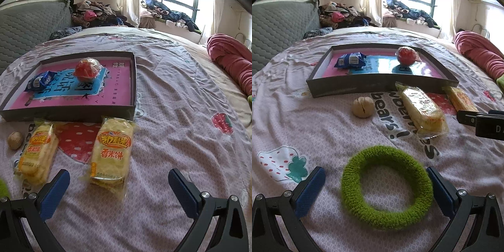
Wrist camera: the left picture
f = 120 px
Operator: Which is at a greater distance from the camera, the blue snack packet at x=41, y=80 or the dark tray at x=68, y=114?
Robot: blue snack packet
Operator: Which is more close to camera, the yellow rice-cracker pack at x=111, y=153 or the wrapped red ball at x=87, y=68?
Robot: yellow rice-cracker pack
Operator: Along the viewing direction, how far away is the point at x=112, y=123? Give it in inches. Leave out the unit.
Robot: 5.6
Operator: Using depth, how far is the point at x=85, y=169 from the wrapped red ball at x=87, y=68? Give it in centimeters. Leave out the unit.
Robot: 17.1
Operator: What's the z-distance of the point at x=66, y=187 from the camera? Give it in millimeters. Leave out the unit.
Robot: 95
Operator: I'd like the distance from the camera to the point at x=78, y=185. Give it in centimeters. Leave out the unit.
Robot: 11.1
